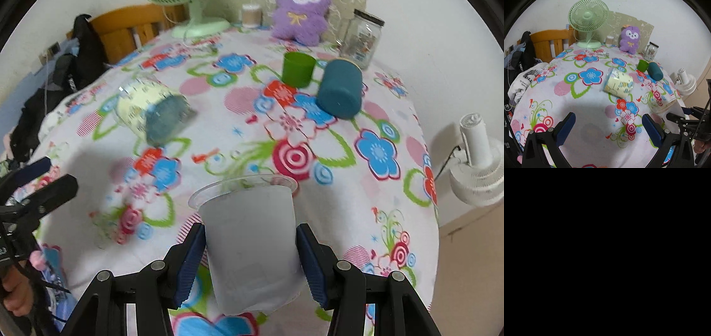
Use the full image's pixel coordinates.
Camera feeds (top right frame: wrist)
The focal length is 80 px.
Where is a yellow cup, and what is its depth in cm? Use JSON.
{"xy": [618, 84], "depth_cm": 18.5}
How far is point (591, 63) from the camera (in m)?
0.314
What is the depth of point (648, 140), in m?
0.150
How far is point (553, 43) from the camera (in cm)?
50.6
